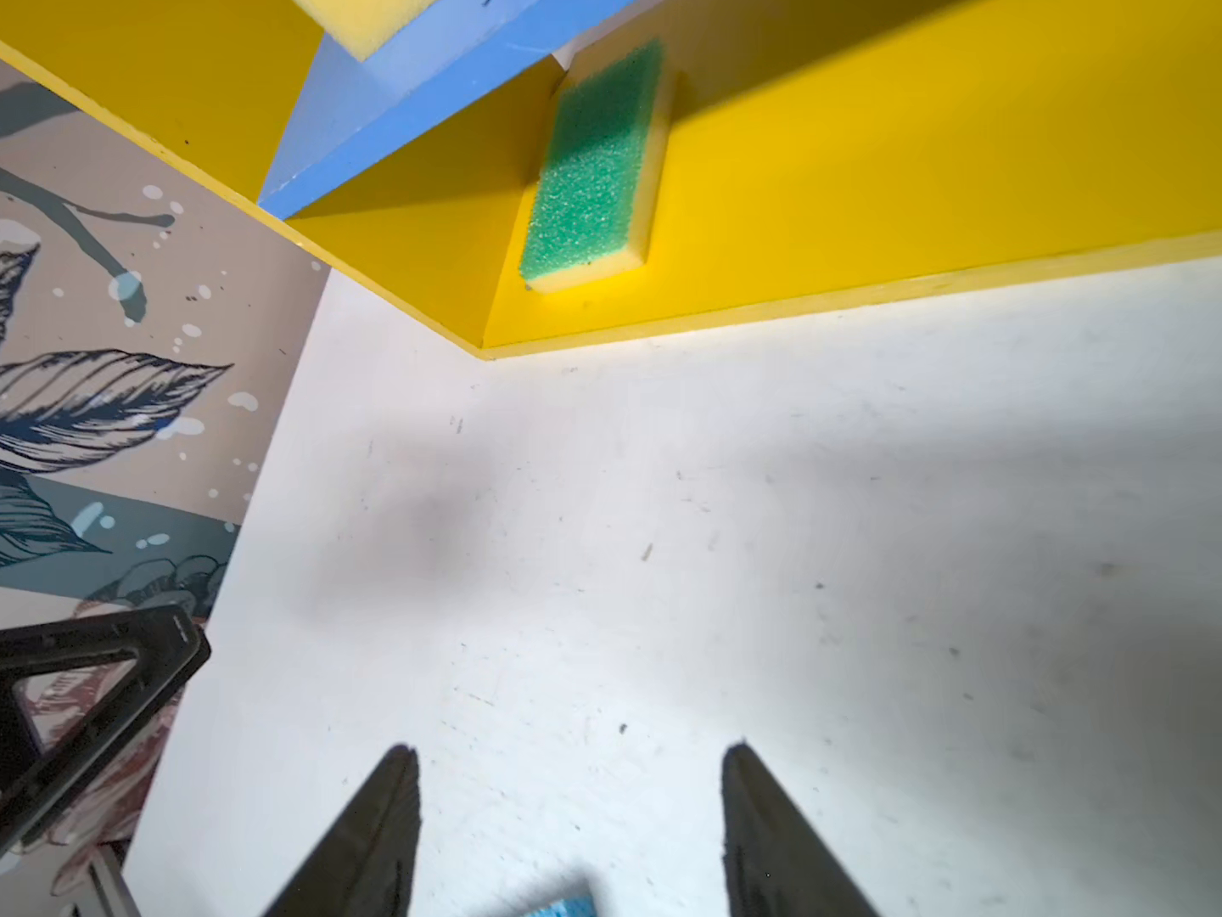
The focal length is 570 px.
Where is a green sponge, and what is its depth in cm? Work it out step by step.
Position in the image: (602, 165)
Endpoints: (577, 283), (628, 55)
Apparent span = sqrt((628 - 577)^2 + (283 - 55)^2) = 234 px
True span ≈ 11.9 cm
Depth = focal length * true span / apparent span = 570 * 11.9 / 234 = 29.0 cm
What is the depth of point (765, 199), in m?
0.239
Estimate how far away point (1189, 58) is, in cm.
15.8
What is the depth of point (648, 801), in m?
0.202
